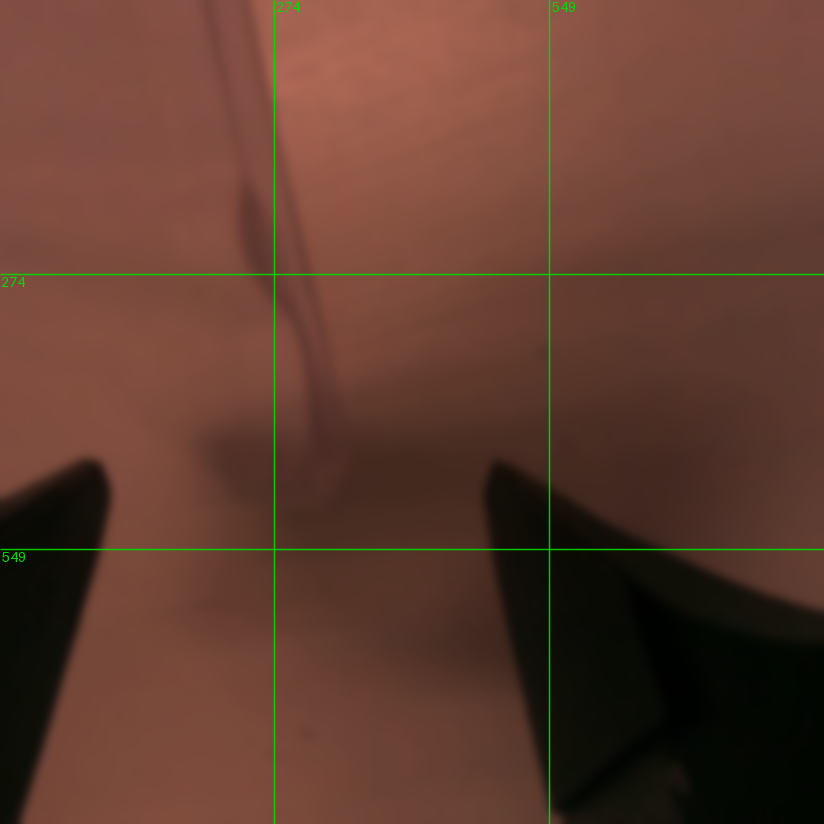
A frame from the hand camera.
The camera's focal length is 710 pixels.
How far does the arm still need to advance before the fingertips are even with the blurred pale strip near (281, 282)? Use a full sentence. In the gripper's forward direction, the gap from the tips to the blurred pale strip near (281, 282) measures 0.053 m.
